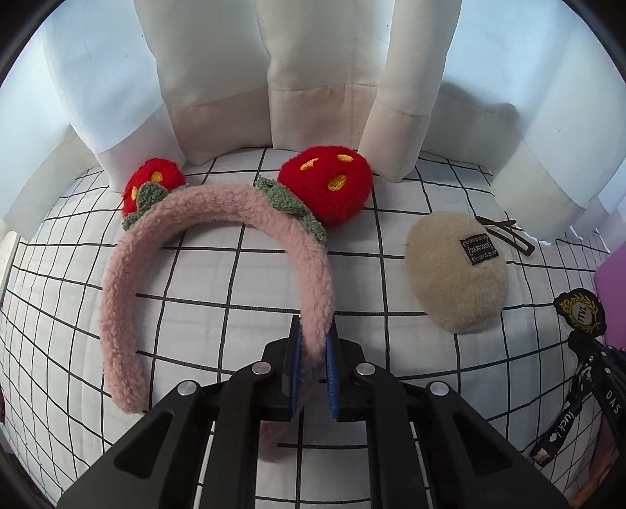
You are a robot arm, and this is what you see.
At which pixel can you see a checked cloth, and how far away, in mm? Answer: [235, 298], 138 mm
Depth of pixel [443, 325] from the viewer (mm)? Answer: approx. 119 mm
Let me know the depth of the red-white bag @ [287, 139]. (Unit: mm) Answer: red-white bag not found
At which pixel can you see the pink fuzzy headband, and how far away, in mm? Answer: [219, 212], 149 mm
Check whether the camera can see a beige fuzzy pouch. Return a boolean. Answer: true
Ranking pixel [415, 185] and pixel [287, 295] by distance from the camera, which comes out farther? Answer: pixel [415, 185]
